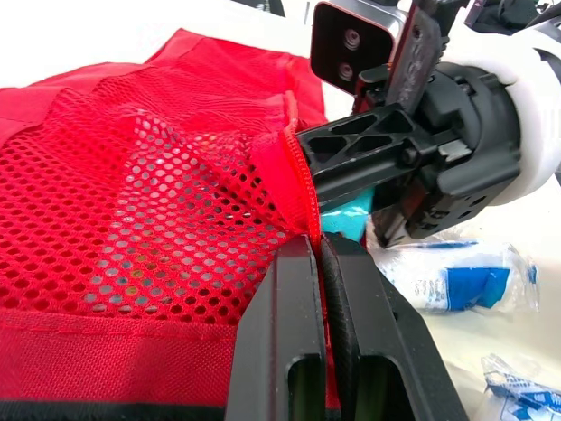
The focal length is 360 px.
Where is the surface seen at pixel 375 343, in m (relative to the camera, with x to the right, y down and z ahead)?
(0.016, 0.022, 0.058)

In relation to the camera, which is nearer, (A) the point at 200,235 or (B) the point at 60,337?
(B) the point at 60,337

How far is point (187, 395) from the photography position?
0.294 ft

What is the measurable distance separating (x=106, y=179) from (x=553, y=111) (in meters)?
0.159

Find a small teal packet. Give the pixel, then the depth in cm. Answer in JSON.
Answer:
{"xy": [347, 216], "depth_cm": 11.4}

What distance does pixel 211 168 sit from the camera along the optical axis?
143mm

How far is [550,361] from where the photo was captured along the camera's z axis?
0.168m

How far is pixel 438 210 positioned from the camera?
4.64 inches

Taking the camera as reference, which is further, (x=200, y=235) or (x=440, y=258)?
(x=440, y=258)

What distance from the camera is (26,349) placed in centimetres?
9.0

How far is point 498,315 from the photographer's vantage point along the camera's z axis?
7.19 inches

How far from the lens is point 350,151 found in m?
0.110

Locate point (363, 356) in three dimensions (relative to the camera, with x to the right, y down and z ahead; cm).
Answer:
(1.3, 2.3, 5.7)

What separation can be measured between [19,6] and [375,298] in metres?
0.446

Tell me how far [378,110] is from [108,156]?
0.112m

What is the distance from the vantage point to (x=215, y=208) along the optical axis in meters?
0.132

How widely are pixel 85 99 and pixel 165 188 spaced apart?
3.77 inches

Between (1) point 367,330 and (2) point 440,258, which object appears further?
(2) point 440,258
